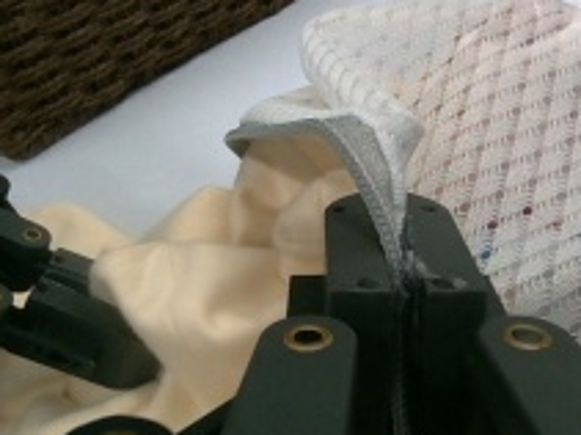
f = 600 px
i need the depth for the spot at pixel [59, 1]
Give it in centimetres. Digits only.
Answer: 31.0
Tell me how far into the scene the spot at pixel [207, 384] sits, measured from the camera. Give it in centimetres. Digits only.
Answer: 16.2
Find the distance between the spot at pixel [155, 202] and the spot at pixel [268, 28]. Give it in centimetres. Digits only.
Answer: 16.2
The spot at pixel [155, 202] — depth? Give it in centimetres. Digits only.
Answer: 28.2
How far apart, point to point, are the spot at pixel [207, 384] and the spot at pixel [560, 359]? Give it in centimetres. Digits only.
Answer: 11.4
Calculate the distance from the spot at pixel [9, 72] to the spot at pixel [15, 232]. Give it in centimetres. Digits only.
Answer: 16.2
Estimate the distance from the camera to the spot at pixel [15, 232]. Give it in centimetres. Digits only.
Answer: 17.7
